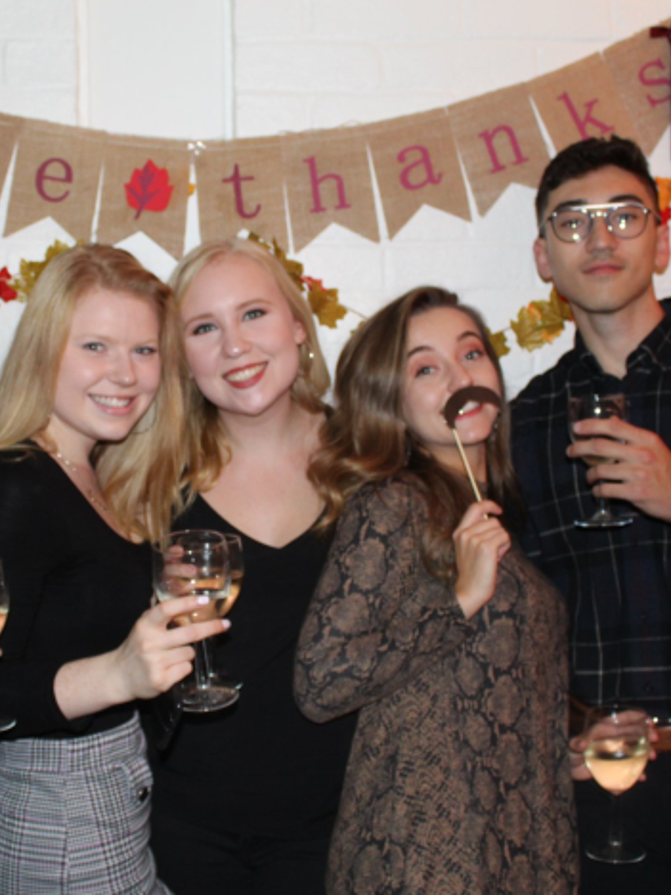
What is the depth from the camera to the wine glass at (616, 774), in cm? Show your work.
Edges: (622, 709), (610, 864)
Physical span across the view ≈ 29.0 cm
Span in pixels = √((622 − 610)² + (864 − 709)²) = 155 px
Focal length ≈ 950 px
Depth = focal length × physical span / span in pixels = 950 × 29.0 / 155 = 177.7 cm
